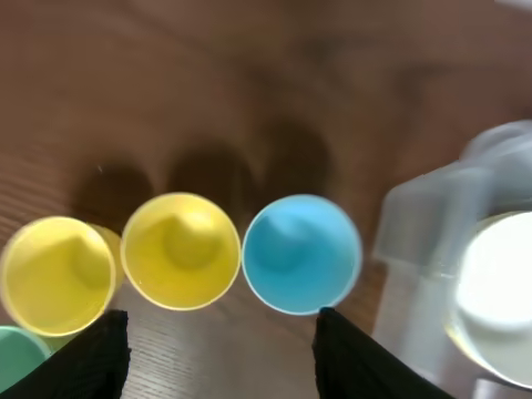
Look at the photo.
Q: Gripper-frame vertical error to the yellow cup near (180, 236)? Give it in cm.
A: down 9.7cm
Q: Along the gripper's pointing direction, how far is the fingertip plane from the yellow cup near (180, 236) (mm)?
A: 202mm
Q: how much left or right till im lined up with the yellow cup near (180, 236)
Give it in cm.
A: left 2.9cm
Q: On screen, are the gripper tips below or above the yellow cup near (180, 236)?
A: below
